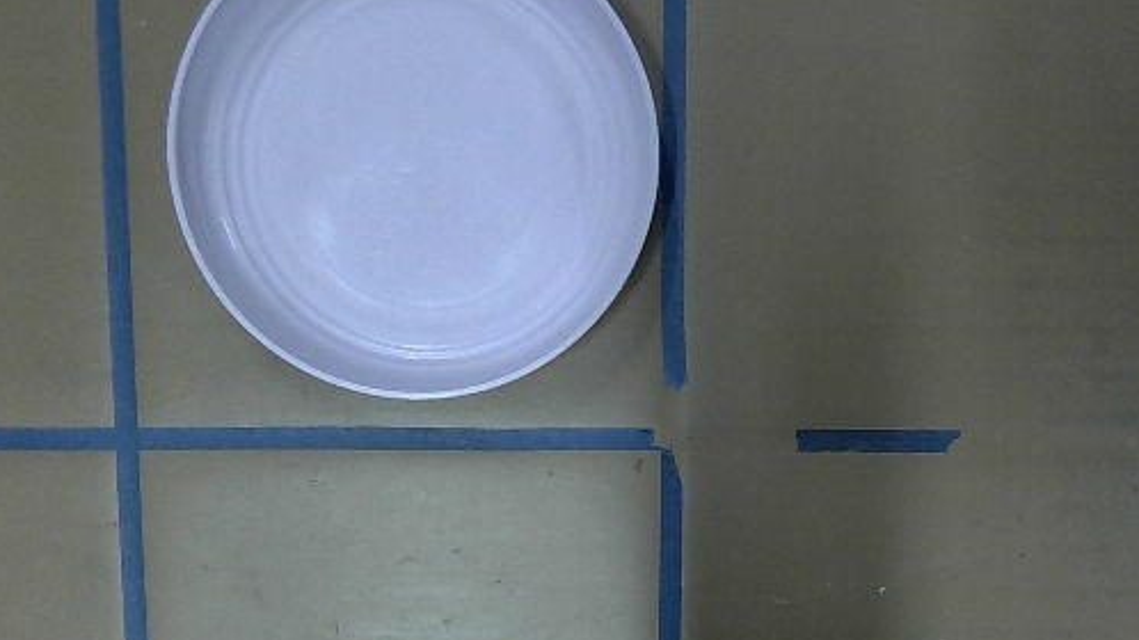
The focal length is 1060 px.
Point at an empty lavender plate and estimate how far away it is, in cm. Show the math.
Pixel: (415, 147)
Edges: (168, 153), (657, 153)
Apparent span = 657 - 168 = 489 px
Physical span ≈ 20.1 cm
Depth = focal length * physical span / apparent span = 1060 * 20.1 / 489 = 43.6 cm
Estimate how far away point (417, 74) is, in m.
0.451
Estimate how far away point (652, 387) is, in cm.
47.3
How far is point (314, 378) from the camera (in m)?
0.467
